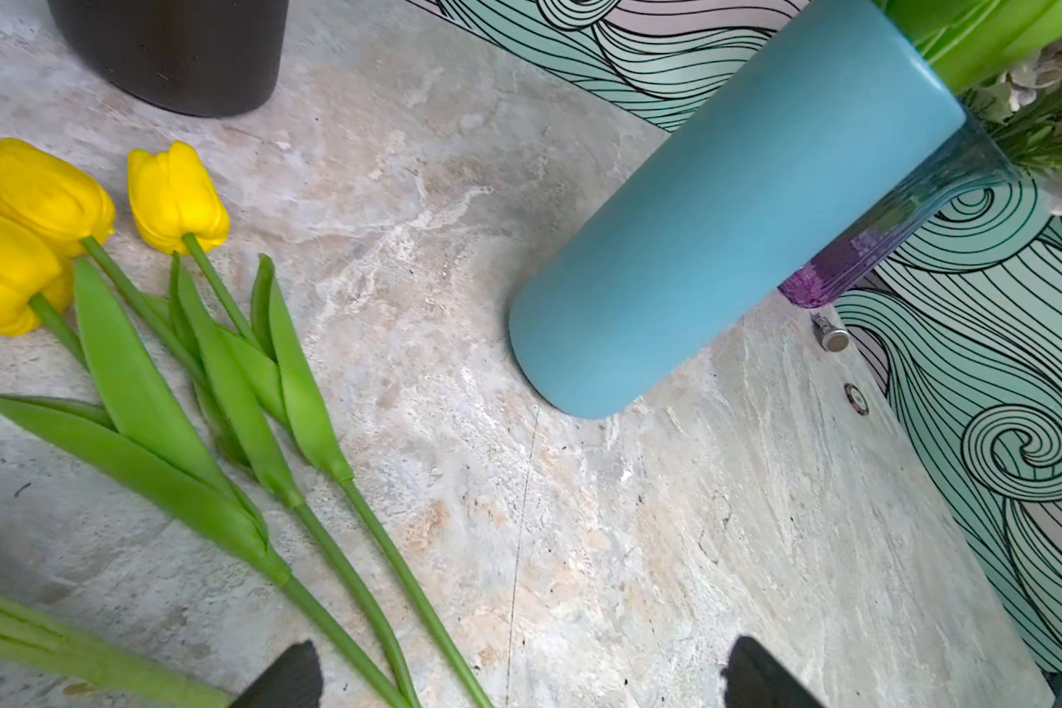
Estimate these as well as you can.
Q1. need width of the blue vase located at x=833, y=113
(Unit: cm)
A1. 8.2 centimeters, roughly.

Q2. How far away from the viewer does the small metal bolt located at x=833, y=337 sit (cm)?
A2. 60.7 centimeters, roughly.

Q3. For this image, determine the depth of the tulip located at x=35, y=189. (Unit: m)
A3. Looks like 0.179 meters.

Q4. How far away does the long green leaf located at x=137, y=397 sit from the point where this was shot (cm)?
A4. It's 17.3 centimeters away.

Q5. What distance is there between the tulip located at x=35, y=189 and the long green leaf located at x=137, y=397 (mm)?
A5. That's roughly 83 millimeters.

